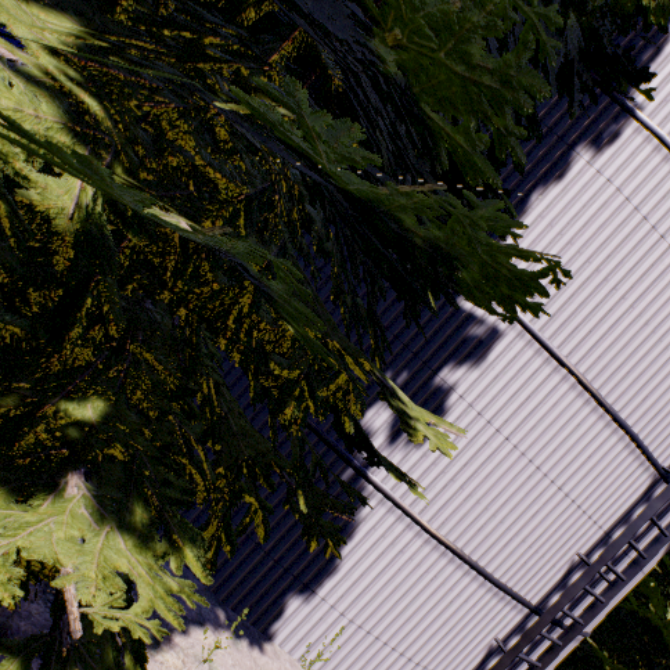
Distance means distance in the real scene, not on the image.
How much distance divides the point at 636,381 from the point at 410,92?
5.64 m

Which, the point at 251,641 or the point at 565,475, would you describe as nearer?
the point at 251,641

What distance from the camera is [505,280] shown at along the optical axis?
3.40 meters

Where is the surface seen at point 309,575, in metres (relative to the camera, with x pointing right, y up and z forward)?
(-0.36, -3.52, 6.31)

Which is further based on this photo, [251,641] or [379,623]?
[379,623]

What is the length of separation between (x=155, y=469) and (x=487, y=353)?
178 inches

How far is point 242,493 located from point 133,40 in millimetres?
4205

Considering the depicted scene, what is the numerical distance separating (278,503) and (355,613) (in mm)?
2048

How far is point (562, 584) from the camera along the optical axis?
23.2 feet

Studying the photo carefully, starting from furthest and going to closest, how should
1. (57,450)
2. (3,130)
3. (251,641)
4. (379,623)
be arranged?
(379,623) → (251,641) → (57,450) → (3,130)

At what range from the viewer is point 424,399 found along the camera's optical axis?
6191 mm

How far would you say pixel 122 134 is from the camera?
3.05m

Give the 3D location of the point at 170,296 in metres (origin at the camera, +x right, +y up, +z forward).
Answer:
(-1.15, 0.26, 3.20)

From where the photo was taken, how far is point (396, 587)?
252 inches

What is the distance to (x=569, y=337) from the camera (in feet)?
20.3

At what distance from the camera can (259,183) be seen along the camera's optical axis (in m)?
3.82

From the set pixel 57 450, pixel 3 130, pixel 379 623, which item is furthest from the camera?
pixel 379 623

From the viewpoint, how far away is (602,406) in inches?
249

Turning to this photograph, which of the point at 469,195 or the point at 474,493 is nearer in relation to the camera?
the point at 469,195

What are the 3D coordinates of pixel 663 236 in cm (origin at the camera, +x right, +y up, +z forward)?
(464, 138, 612)

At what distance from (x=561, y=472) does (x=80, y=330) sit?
21.3ft

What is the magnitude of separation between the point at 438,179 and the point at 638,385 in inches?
170

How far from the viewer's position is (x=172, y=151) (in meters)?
3.49
